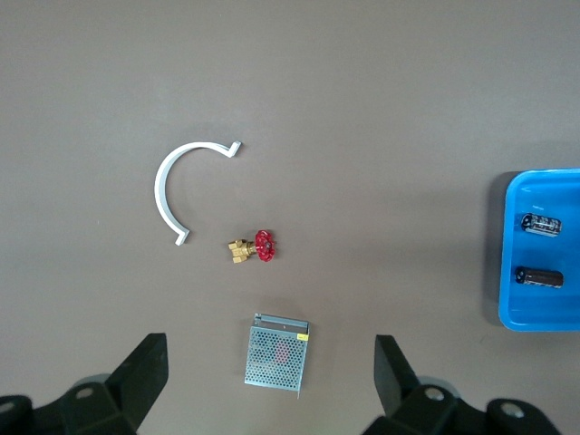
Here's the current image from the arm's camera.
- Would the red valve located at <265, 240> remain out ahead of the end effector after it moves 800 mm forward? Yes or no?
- No.
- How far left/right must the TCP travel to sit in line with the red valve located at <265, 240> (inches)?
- 1.4 in left.
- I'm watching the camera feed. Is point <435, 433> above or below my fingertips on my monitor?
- Below.
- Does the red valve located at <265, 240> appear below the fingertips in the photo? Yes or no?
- No.
